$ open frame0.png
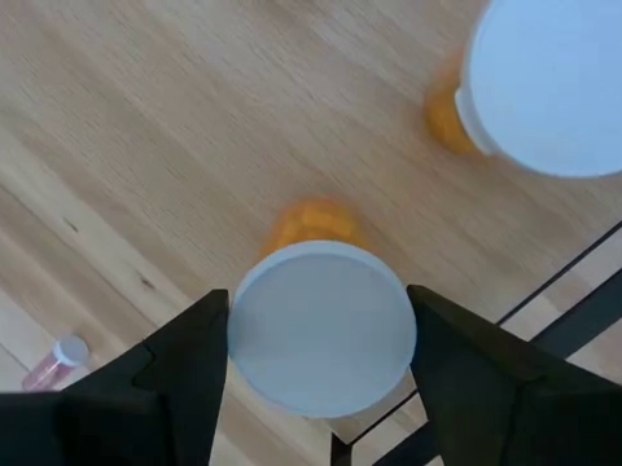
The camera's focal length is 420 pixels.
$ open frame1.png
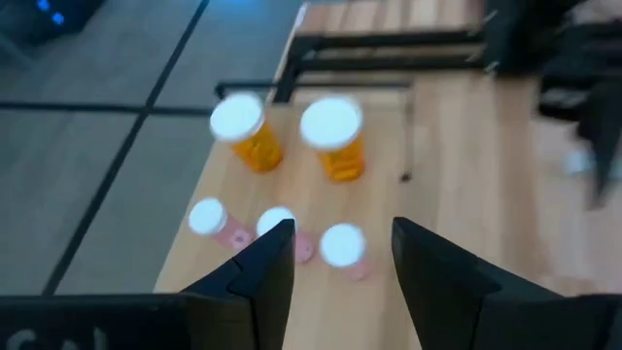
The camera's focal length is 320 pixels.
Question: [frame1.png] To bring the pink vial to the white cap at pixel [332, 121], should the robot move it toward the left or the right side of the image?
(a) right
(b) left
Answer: a

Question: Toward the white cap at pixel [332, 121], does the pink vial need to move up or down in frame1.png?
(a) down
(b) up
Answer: b

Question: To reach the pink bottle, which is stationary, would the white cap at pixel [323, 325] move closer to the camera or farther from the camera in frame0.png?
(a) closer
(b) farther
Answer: b

